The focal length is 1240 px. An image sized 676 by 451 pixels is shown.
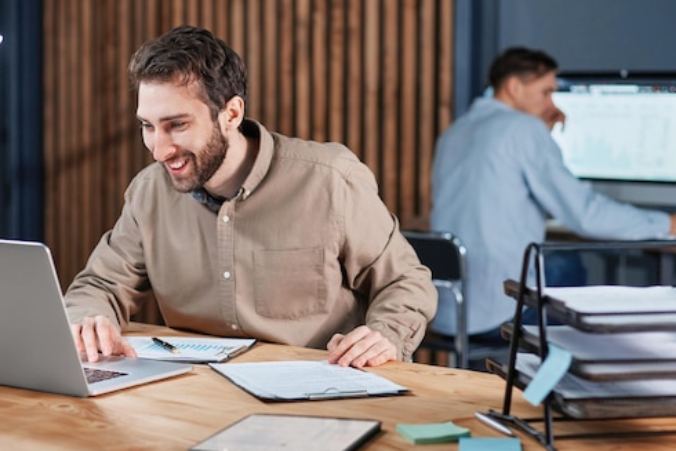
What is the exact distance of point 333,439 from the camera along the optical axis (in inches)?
63.7

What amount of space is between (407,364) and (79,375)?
0.59 metres

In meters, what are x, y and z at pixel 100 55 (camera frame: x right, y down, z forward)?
(-1.17, -0.83, 6.05)

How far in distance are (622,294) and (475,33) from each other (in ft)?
11.8

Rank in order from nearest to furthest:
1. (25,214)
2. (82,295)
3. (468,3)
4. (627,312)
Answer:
1. (627,312)
2. (82,295)
3. (468,3)
4. (25,214)

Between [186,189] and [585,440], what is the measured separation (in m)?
1.16

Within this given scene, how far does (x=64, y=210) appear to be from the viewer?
612 cm

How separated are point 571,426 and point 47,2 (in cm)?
483

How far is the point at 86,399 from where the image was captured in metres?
1.90

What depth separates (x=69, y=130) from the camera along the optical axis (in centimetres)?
609

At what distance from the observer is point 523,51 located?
4486 millimetres

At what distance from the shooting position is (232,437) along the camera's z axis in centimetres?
163

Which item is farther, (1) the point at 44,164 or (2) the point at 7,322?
(1) the point at 44,164

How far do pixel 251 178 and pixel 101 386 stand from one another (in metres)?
0.79

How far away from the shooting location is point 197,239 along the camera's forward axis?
2.63 m

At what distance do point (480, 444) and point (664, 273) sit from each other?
9.16 ft

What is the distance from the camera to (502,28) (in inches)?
208

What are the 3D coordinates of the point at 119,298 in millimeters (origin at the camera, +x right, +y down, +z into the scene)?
(-470, 157, 2655)

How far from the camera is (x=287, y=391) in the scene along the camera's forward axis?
192 centimetres

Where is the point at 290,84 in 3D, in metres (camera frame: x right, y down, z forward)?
(-0.21, -0.63, 5.51)

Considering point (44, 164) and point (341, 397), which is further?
point (44, 164)

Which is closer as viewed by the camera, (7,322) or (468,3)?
(7,322)

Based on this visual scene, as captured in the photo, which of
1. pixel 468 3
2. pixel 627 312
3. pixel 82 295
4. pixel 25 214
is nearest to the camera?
pixel 627 312
